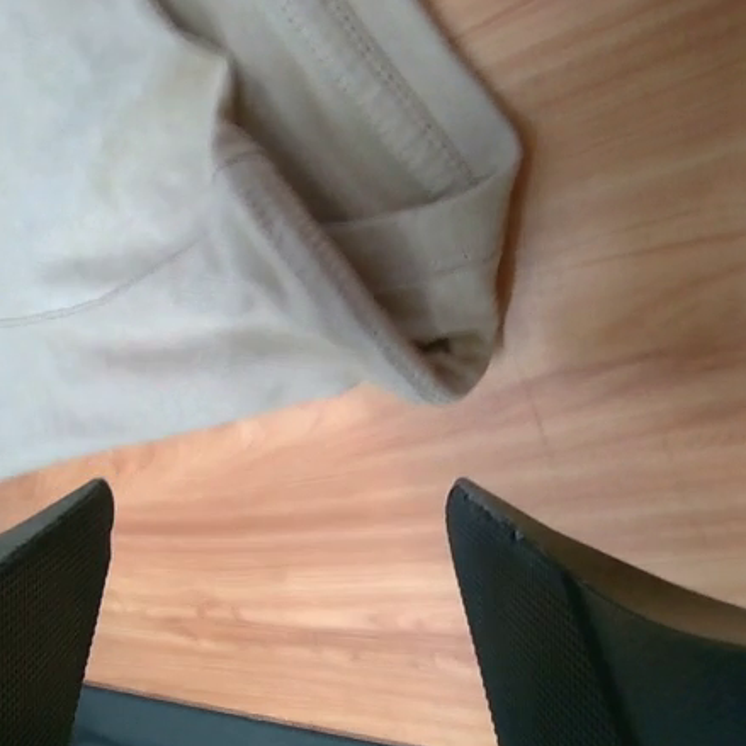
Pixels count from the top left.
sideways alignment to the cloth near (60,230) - 3.1 inches left
